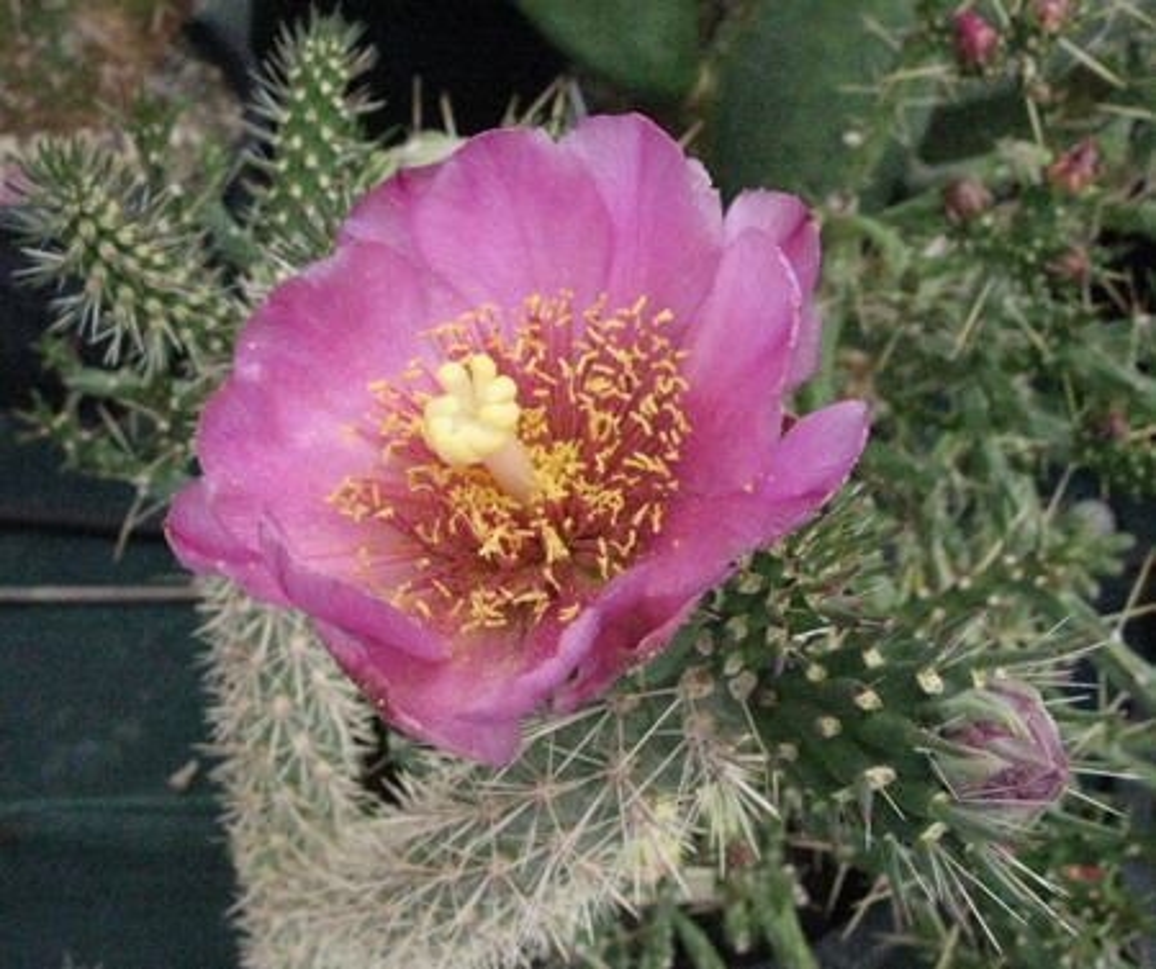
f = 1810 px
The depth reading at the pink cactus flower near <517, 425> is 20.2 cm.
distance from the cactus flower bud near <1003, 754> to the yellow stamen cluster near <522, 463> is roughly 6.1 cm
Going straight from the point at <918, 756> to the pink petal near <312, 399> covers 7.2 cm.
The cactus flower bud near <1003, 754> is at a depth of 16.6 cm.
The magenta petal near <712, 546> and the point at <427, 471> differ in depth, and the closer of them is the magenta petal near <712, 546>.
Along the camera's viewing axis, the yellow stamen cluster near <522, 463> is 19.7 cm out.
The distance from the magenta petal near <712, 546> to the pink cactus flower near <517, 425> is 3.8 cm.
